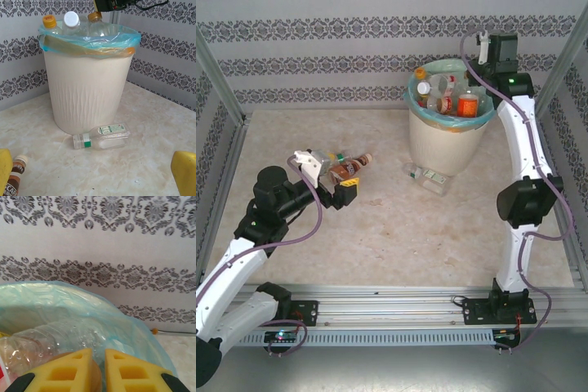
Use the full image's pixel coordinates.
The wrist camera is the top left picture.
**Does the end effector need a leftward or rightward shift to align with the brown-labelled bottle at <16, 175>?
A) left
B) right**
A

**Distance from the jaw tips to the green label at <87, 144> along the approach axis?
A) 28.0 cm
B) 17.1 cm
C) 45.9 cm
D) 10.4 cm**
A

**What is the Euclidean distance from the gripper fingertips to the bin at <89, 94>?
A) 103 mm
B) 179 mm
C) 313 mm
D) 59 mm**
C

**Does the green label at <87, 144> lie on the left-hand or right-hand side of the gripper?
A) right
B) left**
B

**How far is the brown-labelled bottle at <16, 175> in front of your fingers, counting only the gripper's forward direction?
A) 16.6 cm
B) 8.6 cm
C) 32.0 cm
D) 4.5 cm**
A

